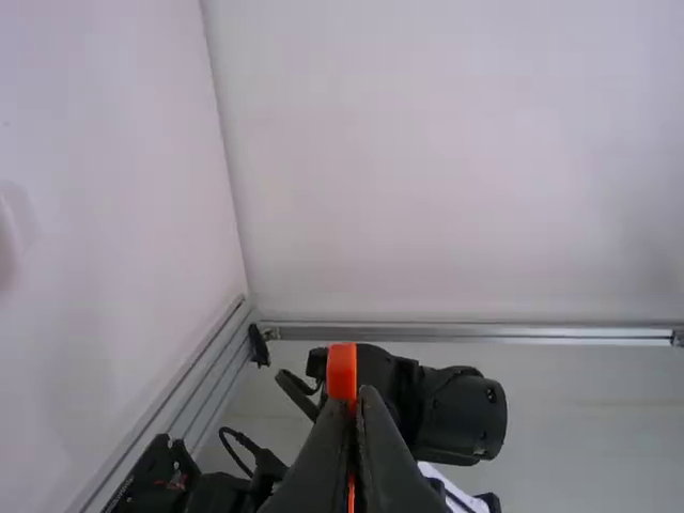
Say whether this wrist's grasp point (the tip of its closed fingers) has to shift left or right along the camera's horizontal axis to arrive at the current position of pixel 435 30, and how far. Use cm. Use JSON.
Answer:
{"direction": "right", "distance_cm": 15.6}

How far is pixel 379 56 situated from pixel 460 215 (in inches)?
14.14

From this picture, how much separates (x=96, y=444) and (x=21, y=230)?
28.7 cm

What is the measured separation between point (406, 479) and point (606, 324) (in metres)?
1.05

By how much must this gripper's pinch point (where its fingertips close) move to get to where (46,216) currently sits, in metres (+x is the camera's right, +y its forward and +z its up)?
(-0.327, 0.348, 0.082)

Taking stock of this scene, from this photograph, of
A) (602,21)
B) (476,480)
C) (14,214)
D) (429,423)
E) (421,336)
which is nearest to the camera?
(429,423)

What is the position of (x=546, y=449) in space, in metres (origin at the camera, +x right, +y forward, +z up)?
(0.500, 1.058, -0.483)

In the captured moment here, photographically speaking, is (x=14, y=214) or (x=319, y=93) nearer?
(x=14, y=214)

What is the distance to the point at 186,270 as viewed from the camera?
28.81 inches

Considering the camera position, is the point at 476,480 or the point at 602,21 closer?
the point at 602,21

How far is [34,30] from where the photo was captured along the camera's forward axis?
0.43 meters

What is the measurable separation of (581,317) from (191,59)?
3.205 feet

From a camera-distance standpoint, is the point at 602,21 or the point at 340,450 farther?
the point at 602,21

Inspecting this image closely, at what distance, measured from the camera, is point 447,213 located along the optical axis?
35.32 inches

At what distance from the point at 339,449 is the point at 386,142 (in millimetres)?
840

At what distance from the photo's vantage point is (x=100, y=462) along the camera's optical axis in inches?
20.39

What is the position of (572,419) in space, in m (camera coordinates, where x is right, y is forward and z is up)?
(0.545, 1.020, -0.392)

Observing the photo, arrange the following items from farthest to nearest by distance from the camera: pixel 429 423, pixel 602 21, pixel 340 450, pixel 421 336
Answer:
1. pixel 421 336
2. pixel 602 21
3. pixel 429 423
4. pixel 340 450

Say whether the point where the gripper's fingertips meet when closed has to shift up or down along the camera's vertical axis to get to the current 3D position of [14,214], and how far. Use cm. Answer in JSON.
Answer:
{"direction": "up", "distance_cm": 7.8}

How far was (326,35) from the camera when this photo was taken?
2.617ft

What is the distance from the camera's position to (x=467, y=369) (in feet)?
1.00

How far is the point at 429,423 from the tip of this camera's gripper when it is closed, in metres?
0.20

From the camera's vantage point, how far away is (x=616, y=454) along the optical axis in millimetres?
1031

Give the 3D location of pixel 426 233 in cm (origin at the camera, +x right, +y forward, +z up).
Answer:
(16.6, 91.9, 6.0)

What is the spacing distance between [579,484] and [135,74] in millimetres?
1312

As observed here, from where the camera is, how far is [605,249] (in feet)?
2.90

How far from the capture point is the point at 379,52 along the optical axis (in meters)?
0.80
